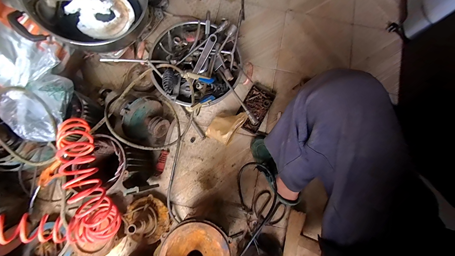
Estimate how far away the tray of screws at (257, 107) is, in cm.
77.4
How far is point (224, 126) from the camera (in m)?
0.658
